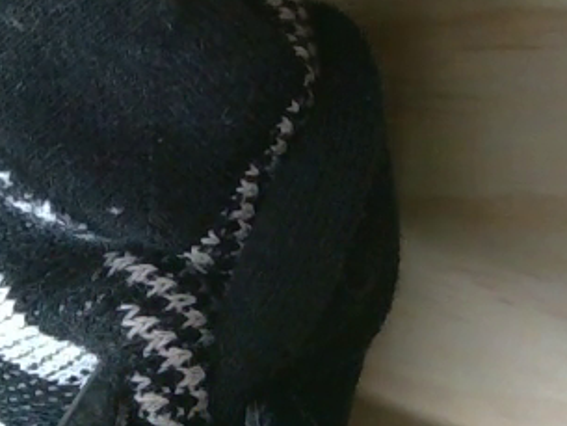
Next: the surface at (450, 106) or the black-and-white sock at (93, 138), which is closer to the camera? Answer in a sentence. Looking at the surface at (450, 106) and the black-and-white sock at (93, 138), the camera sits closer to the black-and-white sock at (93, 138).
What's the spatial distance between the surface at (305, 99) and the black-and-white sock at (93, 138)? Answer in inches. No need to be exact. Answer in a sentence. The surface at (305, 99) and the black-and-white sock at (93, 138) are 1 inch apart.
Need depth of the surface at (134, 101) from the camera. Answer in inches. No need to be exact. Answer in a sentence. The range from the camera to the surface at (134, 101) is 3 inches.
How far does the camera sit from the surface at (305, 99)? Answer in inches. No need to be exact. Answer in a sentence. From the viewpoint of this photo, the surface at (305, 99) is 3 inches away.
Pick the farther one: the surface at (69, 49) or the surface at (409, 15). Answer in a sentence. As for the surface at (69, 49) and the surface at (409, 15), the farther away is the surface at (409, 15).
